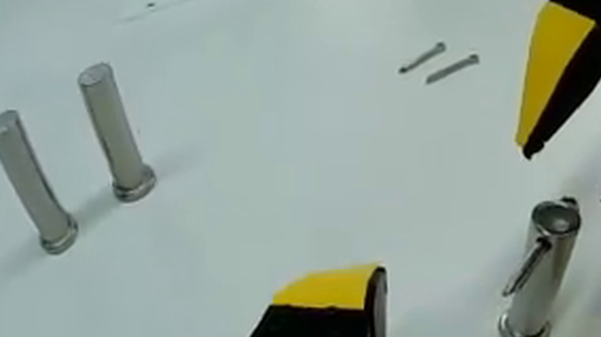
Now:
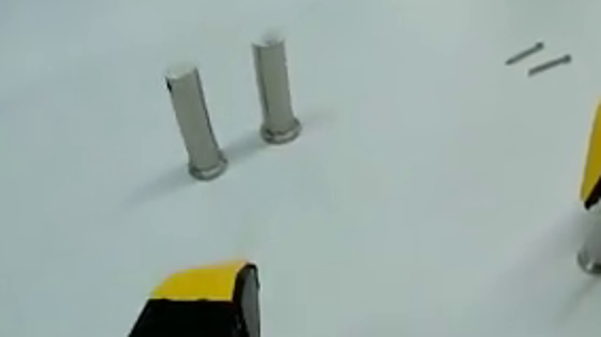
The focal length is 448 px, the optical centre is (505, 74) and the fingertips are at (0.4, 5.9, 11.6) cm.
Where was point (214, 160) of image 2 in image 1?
[63, 227]
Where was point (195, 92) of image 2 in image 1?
[22, 147]
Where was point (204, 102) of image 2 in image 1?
[35, 159]
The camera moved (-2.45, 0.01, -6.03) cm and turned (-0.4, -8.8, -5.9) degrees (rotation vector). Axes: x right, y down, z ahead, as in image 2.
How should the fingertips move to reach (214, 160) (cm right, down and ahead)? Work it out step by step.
Same point in image 1: (63, 227)
Lens distortion: too large to triangulate
Estimated depth ≈ 20.6 cm
Right of the camera ≈ -16.0 cm
Down from the camera ≈ 4.7 cm
From the fingertips = (right, down, depth) − fingertips = (-16.0, 4.7, 20.6) − (0.4, 5.9, 11.6) = (-16.4, -1.2, 9.0) cm
Between the fingers? no
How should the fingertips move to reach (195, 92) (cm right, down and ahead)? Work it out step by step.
Same point in image 1: (22, 147)
Lens distortion: too large to triangulate
Estimated depth ≈ 18.5 cm
Right of the camera ≈ -15.5 cm
Down from the camera ≈ 0.9 cm
From the fingertips = (right, down, depth) − fingertips = (-15.5, 0.9, 18.5) − (0.4, 5.9, 11.6) = (-15.9, -5.0, 6.9) cm
Between the fingers? no
